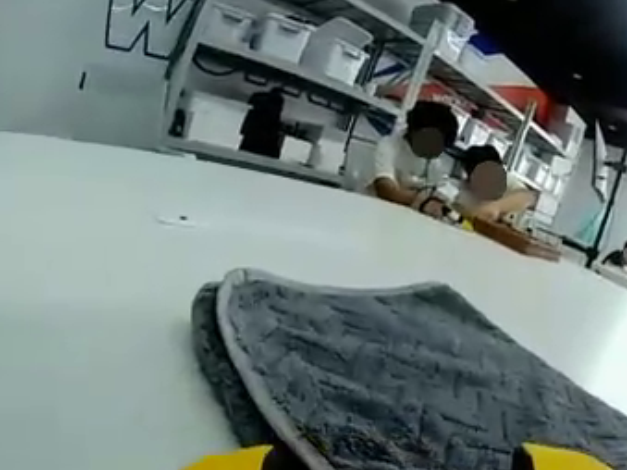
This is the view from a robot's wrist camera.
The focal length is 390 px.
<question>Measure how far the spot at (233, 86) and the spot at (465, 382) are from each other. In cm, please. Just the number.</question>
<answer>274.8</answer>
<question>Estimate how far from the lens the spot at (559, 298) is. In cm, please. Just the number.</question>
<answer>62.5</answer>
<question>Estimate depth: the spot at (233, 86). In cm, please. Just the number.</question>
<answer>261.0</answer>
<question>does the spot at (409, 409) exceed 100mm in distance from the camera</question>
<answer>yep</answer>
